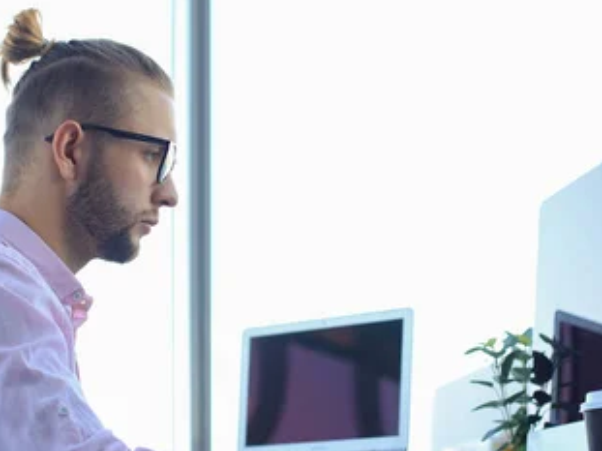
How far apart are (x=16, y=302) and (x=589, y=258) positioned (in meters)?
0.79

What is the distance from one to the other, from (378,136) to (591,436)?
2.69 meters

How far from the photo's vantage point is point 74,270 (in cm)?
202

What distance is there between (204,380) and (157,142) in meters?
2.11

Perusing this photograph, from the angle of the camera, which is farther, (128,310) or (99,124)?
(128,310)

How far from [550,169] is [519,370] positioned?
210 cm

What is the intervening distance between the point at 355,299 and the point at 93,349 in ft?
2.39

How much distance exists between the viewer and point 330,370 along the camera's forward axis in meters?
3.22

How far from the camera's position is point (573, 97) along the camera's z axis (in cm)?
435

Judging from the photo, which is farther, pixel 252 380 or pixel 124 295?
pixel 124 295

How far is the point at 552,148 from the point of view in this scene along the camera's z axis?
4307mm

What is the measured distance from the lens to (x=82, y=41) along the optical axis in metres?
2.10

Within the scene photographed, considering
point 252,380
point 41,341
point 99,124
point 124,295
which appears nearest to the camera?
point 41,341

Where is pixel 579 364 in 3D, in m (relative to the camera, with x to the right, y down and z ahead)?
(0.36, 0.18, 1.94)

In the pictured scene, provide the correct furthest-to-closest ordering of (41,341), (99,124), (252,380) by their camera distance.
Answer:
(252,380)
(99,124)
(41,341)

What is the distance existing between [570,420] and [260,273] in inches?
88.8

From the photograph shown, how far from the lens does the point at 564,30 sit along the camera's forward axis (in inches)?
173

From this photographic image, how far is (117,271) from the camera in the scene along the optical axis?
404cm

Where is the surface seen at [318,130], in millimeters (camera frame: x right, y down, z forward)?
(50, -272, 4252)

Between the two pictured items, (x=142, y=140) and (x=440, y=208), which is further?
(x=440, y=208)

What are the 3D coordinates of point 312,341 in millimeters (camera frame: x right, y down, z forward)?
(25, 256, 3266)

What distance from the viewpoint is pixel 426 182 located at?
423 cm

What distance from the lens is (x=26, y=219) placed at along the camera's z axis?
1966mm
